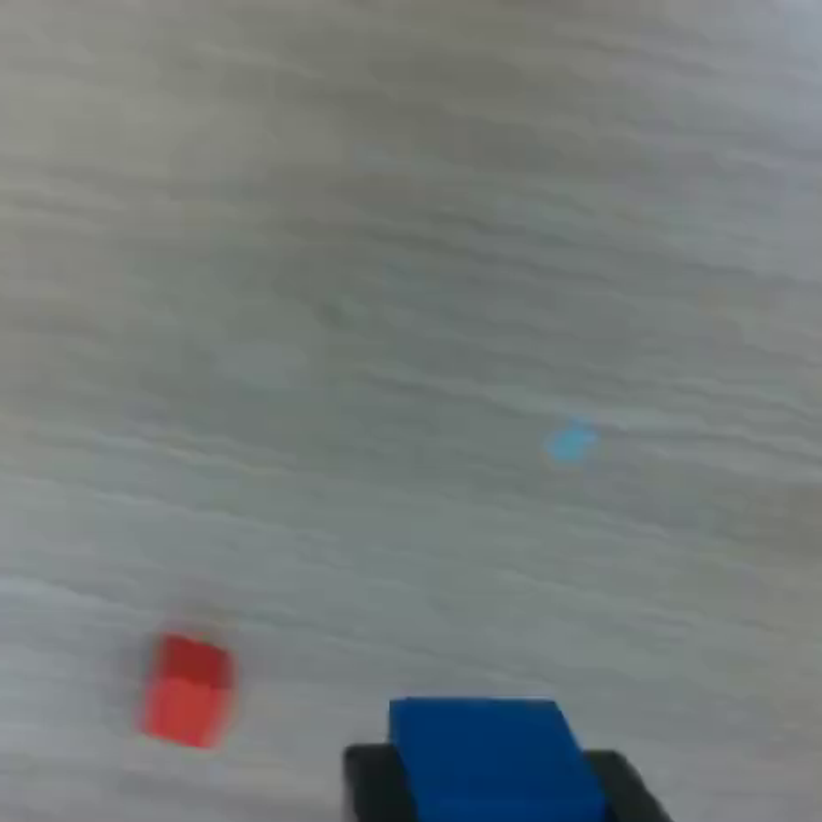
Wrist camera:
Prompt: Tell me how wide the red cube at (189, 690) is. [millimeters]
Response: 28 mm

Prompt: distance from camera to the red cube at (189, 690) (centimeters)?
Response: 36.5 cm or so.

